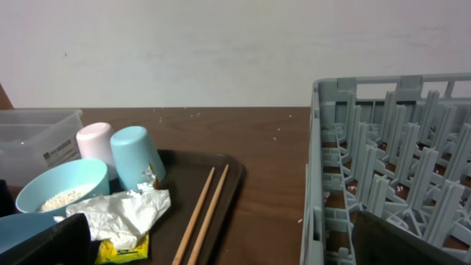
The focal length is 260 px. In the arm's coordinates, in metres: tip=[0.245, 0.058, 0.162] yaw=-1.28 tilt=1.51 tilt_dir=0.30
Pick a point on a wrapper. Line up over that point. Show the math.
Wrapper: pixel (123, 217)
Where the gripper would land: below the picture
Error right in the picture ≈ -0.143 m
Error up in the picture ≈ 0.157 m
Picture right, in the arm's axes = (cos(yaw), sin(yaw)) = (cos(-1.28), sin(-1.28)) = (0.287, -0.958)
Picture up, in the arm's axes = (-sin(yaw), cos(yaw)) = (0.958, 0.287)
Move = error right × picture right + error up × picture up = -0.143 × (0.287, -0.958) + 0.157 × (0.958, 0.287) = (0.109, 0.182) m
Target = tip + move = (0.245, 0.058) + (0.109, 0.182) = (0.354, 0.240) m
Distance to move = √(0.109² + 0.182²) = 0.212 m
Lined up already (within 0.02 m)? 0.212 ≥ 0.02, so no
